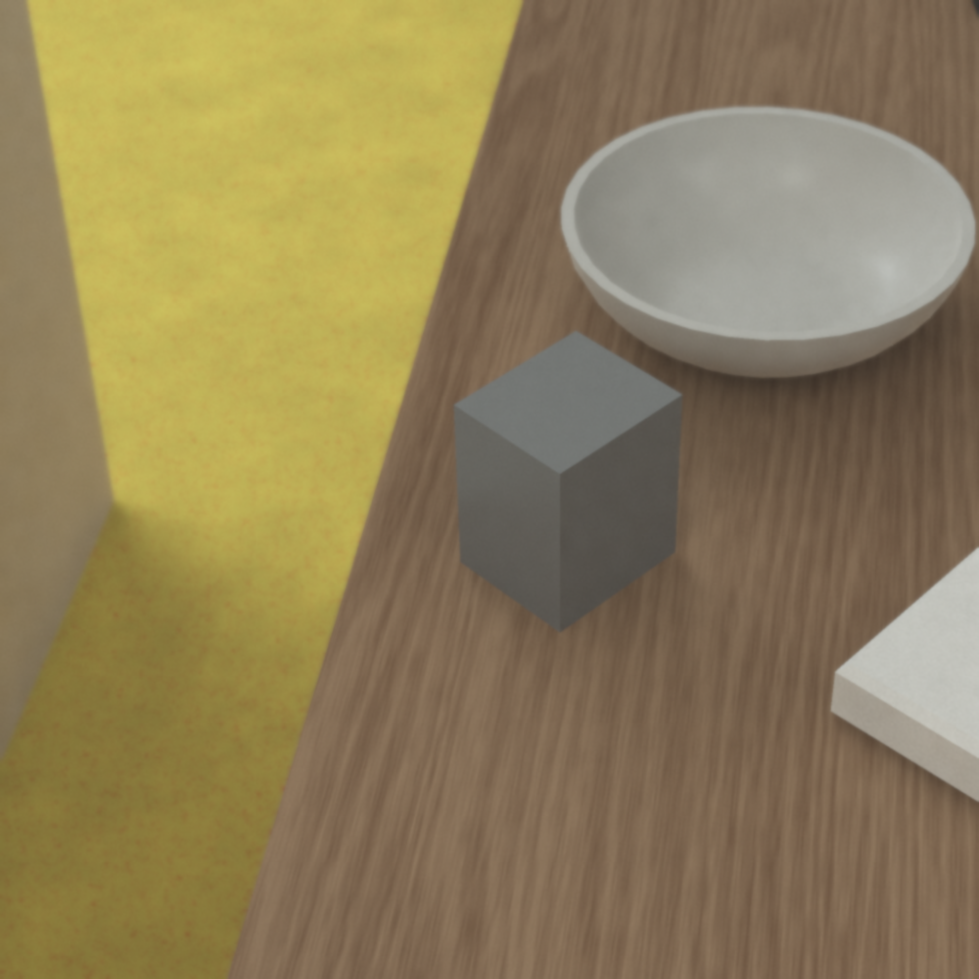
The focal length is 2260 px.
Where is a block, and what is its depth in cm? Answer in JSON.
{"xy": [568, 479], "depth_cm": 44.2}
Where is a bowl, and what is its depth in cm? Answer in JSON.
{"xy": [767, 238], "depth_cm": 56.6}
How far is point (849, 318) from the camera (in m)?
0.540
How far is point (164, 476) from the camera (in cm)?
148.2
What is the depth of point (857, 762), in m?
0.439
